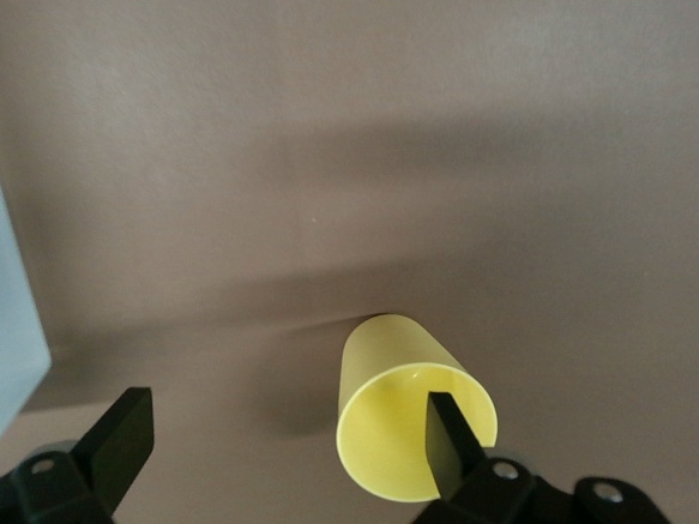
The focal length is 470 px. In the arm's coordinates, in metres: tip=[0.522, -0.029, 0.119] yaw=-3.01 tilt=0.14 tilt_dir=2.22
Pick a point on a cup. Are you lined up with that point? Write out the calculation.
Cup: at (395, 362)
Spot straight below the gripper: (289, 304)
Offset right in the picture ≈ 0.048 m
Offset up in the picture ≈ -0.005 m
Picture right, in the arm's axes = (cos(yaw), sin(yaw)) = (cos(-3.01), sin(-3.01)) = (-0.991, -0.131)
Picture up, in the arm's axes = (-sin(yaw), cos(yaw)) = (0.131, -0.991)
Move = offset right · picture right + offset up · picture up = 0.048 · (-0.991, -0.131) + (-0.005) · (0.131, -0.991) = (-0.048, -0.001) m
Goal = tip + move = (0.522, -0.029) + (-0.048, -0.001) = (0.474, -0.030) m
Distance to move = √((-0.048)² + (-0.001)²) = 0.048 m
Lined up (within 0.02 m)? 0.048 ≥ 0.02, so no
